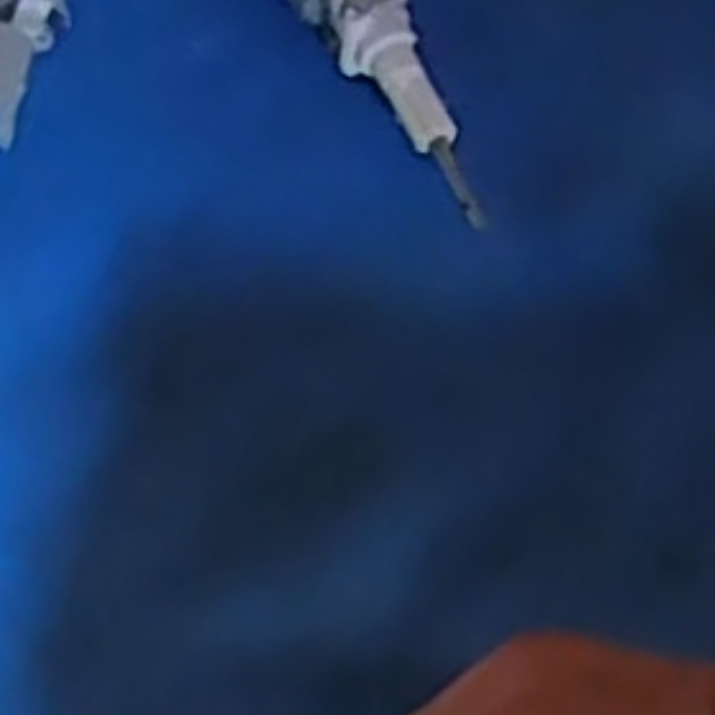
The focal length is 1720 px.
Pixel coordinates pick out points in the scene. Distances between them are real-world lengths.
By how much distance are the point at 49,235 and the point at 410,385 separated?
0.070 meters

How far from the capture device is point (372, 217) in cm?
29.6

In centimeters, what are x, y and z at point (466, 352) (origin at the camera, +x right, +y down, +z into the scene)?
(1.8, -0.1, 28.5)

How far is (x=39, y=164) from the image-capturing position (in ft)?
1.008

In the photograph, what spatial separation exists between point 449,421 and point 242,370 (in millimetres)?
37

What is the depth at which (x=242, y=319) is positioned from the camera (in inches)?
11.61

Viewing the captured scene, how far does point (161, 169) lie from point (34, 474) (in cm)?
6.0

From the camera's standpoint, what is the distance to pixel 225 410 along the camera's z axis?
11.40 inches

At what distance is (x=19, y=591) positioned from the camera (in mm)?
279

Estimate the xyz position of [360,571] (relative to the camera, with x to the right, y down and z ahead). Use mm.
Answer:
(0, 34, 275)

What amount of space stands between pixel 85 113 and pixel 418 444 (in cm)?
8.9

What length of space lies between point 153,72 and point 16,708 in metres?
0.116

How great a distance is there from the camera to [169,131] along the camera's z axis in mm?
310

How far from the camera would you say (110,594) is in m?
0.278

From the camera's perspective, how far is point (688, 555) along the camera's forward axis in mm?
275

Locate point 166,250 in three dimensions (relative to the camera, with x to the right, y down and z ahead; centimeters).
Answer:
(-3.3, -1.9, 30.1)

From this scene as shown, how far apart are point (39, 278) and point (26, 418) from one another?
0.085 ft

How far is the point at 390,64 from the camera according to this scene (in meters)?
0.299
